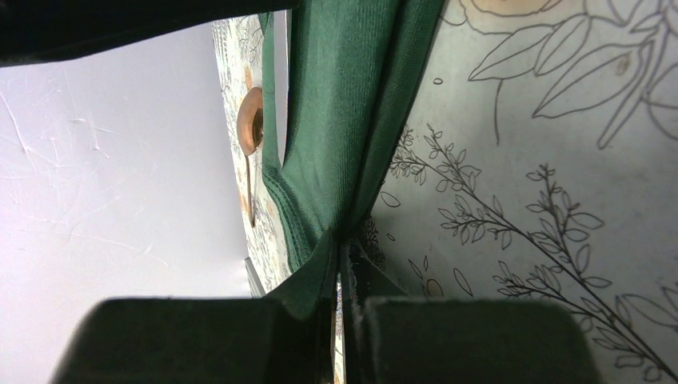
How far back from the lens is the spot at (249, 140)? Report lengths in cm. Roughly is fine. 25
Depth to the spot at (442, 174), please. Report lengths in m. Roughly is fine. 0.09
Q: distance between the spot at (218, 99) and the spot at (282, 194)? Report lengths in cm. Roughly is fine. 32
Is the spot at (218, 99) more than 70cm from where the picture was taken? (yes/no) No
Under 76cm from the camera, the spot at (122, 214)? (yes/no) Yes
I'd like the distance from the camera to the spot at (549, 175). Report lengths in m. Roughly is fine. 0.06
